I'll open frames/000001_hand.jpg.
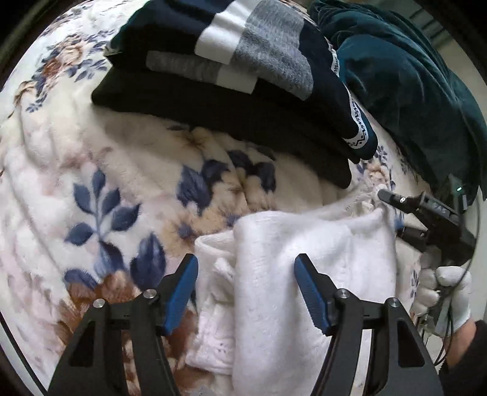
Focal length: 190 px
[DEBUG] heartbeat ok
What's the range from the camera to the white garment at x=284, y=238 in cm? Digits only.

13.2

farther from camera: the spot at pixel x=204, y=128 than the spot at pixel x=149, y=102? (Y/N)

Y

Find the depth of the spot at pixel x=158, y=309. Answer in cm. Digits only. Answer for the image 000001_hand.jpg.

6.7

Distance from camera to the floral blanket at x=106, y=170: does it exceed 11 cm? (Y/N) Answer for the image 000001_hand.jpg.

Y

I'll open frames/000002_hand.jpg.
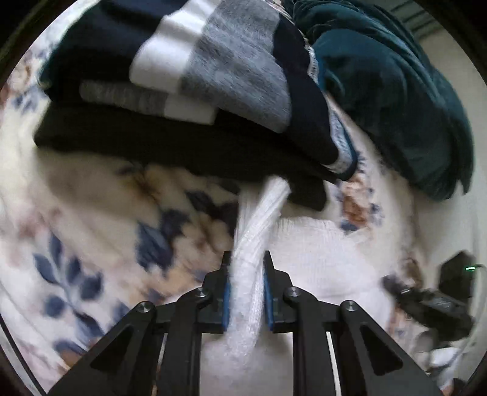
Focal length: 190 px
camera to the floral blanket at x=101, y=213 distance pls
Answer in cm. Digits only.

10.3

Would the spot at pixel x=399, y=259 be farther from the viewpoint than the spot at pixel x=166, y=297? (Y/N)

Y

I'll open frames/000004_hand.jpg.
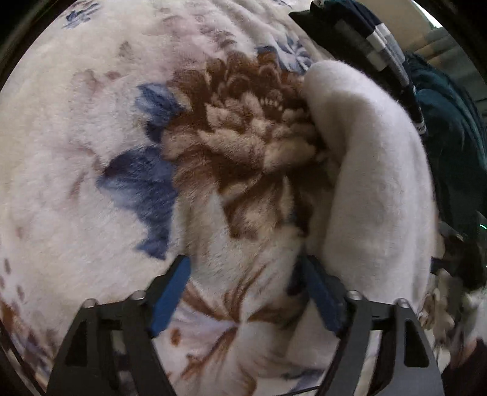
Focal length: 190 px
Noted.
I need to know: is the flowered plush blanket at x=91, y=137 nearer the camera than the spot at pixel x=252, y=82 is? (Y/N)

Y

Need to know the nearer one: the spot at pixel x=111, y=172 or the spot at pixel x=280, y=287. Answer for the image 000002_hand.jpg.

spot at pixel x=280, y=287

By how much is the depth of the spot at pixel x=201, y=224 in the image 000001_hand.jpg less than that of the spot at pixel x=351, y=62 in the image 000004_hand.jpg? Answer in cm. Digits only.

5.3

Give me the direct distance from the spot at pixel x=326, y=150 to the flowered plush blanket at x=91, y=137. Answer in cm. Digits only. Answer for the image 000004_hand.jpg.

19.3

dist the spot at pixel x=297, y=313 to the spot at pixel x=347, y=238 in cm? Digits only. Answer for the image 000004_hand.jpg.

7.1

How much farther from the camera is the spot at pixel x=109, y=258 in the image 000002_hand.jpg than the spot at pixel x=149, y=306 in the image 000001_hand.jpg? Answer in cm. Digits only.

3.4

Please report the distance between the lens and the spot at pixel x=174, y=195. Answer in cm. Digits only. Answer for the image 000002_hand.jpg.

13.3

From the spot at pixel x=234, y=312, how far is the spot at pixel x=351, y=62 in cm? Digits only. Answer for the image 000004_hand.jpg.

38.0

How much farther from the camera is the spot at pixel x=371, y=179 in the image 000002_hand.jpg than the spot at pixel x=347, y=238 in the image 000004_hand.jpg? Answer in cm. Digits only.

22.2

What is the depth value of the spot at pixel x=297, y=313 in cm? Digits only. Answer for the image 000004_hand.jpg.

11.9

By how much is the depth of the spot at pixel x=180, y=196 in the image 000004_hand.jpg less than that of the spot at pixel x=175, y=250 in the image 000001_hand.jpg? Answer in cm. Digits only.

2.2

